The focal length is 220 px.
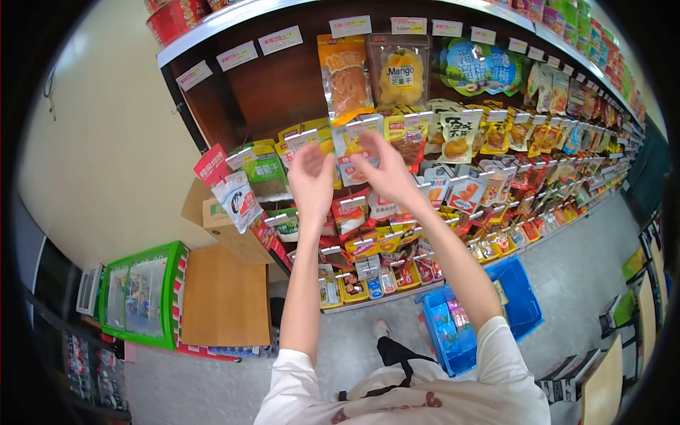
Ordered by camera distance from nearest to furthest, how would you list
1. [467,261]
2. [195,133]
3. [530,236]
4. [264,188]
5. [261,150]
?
[467,261], [195,133], [261,150], [264,188], [530,236]

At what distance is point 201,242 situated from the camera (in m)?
1.103

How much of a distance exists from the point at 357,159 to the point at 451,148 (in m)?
0.454

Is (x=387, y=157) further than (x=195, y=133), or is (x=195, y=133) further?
(x=195, y=133)

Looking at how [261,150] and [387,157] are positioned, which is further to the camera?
[261,150]

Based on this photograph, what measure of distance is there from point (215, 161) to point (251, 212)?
19.8cm

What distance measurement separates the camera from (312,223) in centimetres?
32.9

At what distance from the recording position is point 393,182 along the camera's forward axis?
33.0 cm

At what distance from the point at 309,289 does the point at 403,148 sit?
1.599 ft

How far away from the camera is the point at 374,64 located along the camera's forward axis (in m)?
0.445

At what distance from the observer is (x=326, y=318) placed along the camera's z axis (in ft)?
4.869

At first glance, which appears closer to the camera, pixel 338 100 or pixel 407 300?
pixel 338 100

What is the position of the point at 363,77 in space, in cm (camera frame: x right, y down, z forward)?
(4.2, -38.3, 48.1)

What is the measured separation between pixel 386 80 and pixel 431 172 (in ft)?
1.489

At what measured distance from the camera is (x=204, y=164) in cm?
45.4

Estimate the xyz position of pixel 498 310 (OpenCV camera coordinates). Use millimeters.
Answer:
(262, 154, 287)

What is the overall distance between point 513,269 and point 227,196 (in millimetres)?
1289

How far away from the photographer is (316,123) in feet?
2.131

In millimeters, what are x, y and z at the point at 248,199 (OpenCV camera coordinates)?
(-301, -69, 608)

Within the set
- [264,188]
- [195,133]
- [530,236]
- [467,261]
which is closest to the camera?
[467,261]

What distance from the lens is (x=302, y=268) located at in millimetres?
336

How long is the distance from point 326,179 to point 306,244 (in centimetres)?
10.6

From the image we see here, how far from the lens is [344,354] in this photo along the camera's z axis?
49.37 inches
